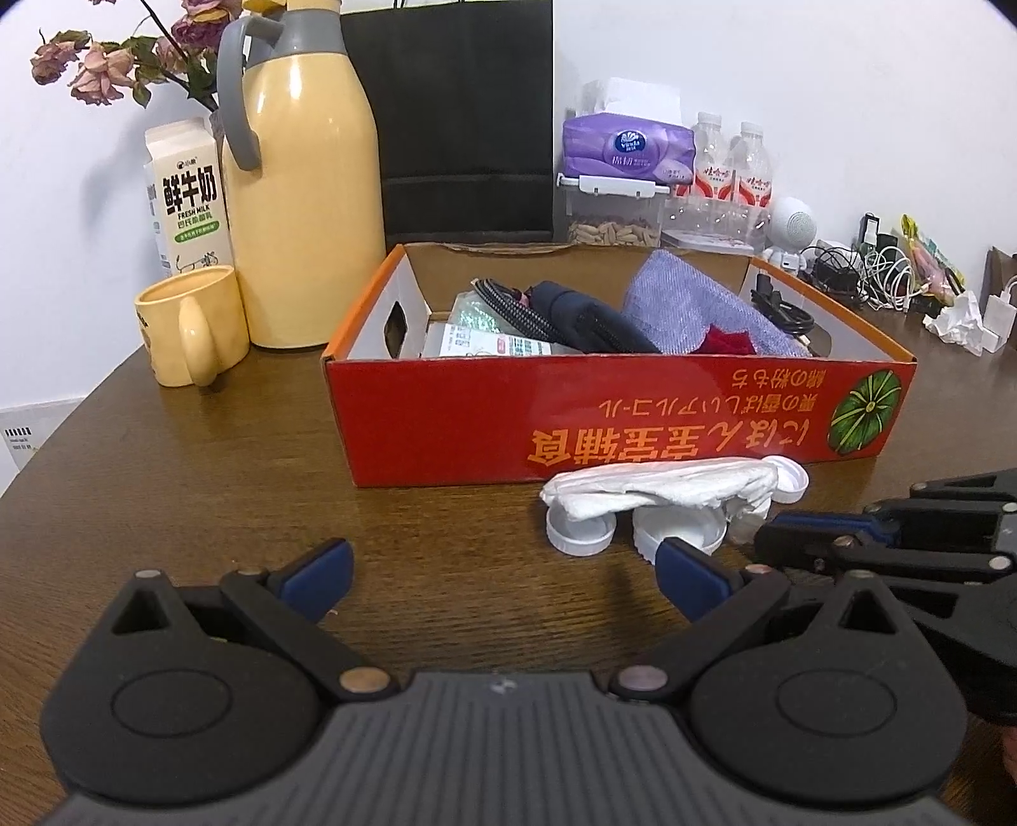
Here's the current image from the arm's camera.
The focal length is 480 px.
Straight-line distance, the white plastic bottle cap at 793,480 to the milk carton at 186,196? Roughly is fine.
Estimated: 55 centimeters.
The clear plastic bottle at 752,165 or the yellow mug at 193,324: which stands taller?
The clear plastic bottle is taller.
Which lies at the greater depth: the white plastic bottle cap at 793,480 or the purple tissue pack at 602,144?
That would be the purple tissue pack.
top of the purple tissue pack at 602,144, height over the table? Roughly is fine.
It reaches 18 centimeters.
